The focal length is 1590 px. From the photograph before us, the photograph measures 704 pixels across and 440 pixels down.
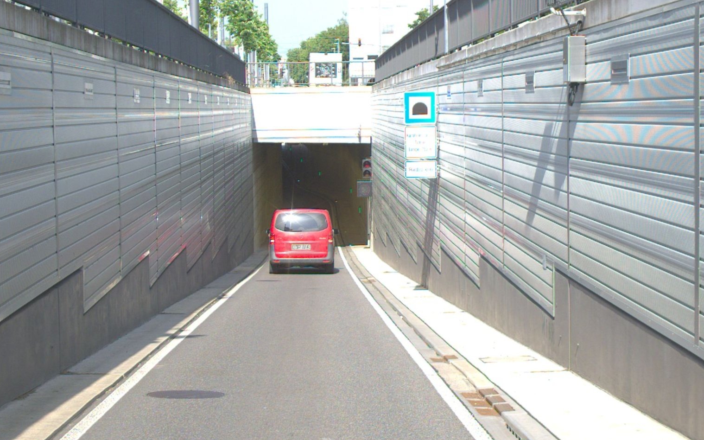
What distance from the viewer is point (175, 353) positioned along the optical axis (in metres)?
18.0

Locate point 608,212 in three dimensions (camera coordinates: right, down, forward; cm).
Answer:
(220, -7, 1367)

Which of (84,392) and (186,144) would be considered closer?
(84,392)

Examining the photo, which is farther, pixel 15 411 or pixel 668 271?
pixel 15 411

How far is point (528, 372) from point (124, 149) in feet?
20.6

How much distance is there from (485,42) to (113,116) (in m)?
9.13

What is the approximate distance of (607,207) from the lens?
13.7 m

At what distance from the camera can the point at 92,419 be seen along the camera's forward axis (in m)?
12.2

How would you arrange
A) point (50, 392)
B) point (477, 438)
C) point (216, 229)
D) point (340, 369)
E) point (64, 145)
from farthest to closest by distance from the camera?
point (216, 229) → point (340, 369) → point (64, 145) → point (50, 392) → point (477, 438)

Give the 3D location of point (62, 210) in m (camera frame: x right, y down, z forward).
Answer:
(-2.66, -0.08, 14.60)

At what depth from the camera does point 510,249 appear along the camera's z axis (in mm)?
20844

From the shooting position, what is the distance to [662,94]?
1144 centimetres

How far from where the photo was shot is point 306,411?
12.7 meters

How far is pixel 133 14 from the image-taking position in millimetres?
22390

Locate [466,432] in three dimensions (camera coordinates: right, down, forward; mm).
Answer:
(826, 1529, 11487)

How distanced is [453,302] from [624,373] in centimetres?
1456

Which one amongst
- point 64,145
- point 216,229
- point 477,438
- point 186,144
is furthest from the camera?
point 216,229

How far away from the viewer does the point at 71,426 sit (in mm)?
11436

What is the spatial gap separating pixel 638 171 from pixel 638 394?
1.77 metres

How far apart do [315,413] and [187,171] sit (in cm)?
1573

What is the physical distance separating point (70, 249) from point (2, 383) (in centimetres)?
323

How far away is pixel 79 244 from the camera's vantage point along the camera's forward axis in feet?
50.9

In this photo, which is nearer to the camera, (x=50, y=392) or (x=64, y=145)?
(x=50, y=392)
